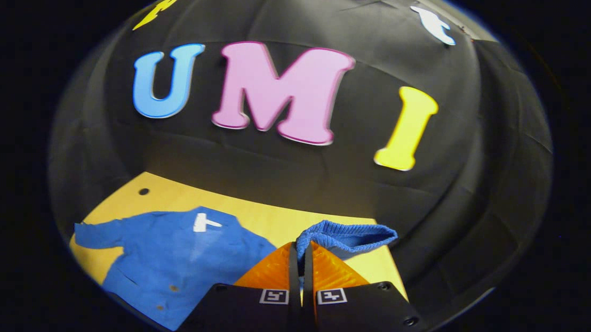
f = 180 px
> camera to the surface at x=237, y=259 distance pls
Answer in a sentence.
In camera coordinates, the surface at x=237, y=259 has a depth of 37.0 cm.
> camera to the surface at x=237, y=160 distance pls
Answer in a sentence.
In camera coordinates, the surface at x=237, y=160 has a depth of 54.7 cm.
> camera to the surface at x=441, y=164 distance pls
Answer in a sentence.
In camera coordinates, the surface at x=441, y=164 has a depth of 50.4 cm.
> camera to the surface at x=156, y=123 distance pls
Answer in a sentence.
In camera coordinates, the surface at x=156, y=123 has a depth of 47.5 cm.
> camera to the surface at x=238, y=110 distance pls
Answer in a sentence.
In camera coordinates, the surface at x=238, y=110 has a depth of 44.7 cm.
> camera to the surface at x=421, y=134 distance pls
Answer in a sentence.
In camera coordinates, the surface at x=421, y=134 has a depth of 45.2 cm.
